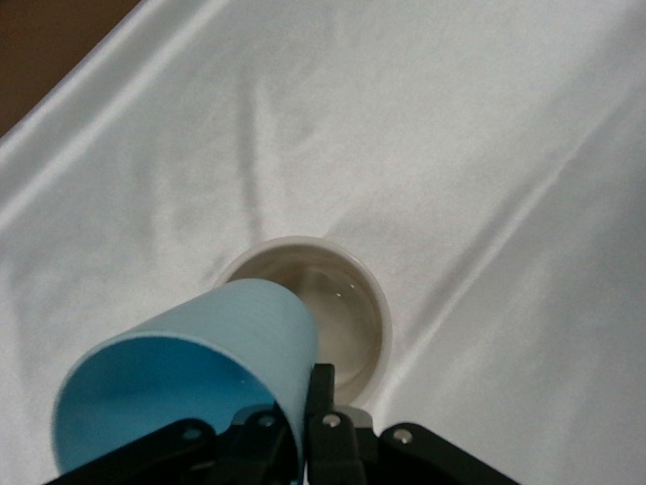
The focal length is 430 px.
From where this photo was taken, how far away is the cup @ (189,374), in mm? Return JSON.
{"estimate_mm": 191}
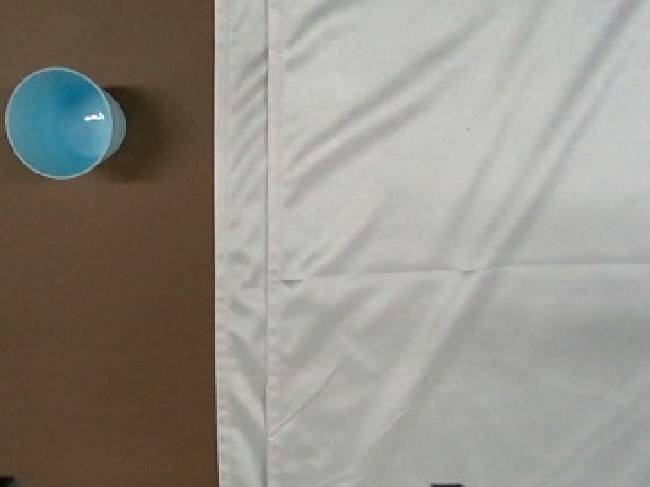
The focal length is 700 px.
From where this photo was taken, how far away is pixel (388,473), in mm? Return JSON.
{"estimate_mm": 607}
